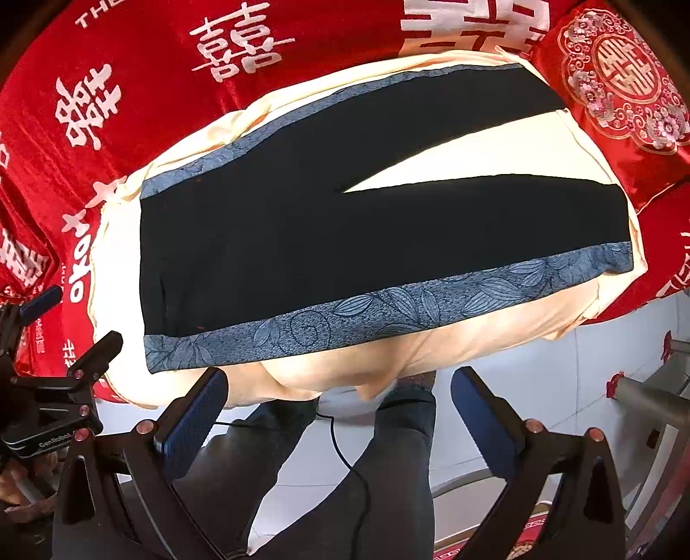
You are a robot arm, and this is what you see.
The estimated depth of the spot at 261,238 from the camera is 0.320 m.
From where the picture was taken, the spot at 152,161 is about 0.397 m away.
A straight line from the spot at 152,161 to the spot at 360,315 would be 0.513 m long.
In the real scene, the spot at 544,168 and the spot at 295,209 are separated by 0.349 m, point to point.
The spot at 295,209 has a depth from the camera of 0.315 m.
From the viewpoint of this photo, the spot at 232,288 is 0.320 m away.
From the spot at 524,244 to the spot at 261,238 it is 0.323 m.
